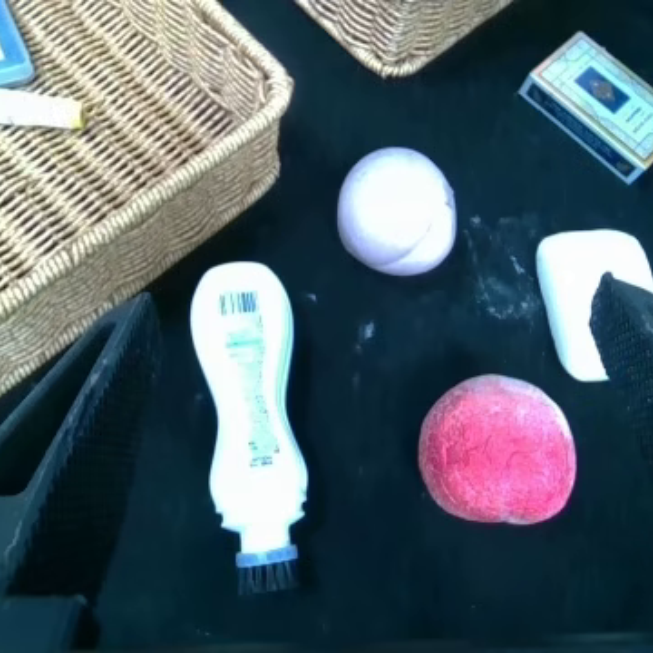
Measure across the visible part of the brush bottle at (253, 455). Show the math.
Real span ~ 13.7 cm
Opposite edges: (236, 262), (264, 565)
Apparent span = sqrt((264 - 236)**2 + (565 - 262)**2) = 304 px
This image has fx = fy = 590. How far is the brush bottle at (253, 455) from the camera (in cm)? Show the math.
Depth = focal length * real span / apparent span = 590 * 13.7 / 304 = 26.6 cm
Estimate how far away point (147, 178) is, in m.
0.324
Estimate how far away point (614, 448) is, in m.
0.314
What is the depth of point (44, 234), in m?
0.303
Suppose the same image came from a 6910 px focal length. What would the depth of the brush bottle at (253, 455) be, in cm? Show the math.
Depth = focal length * real span / apparent span = 6910 * 13.7 / 304 = 311.4 cm
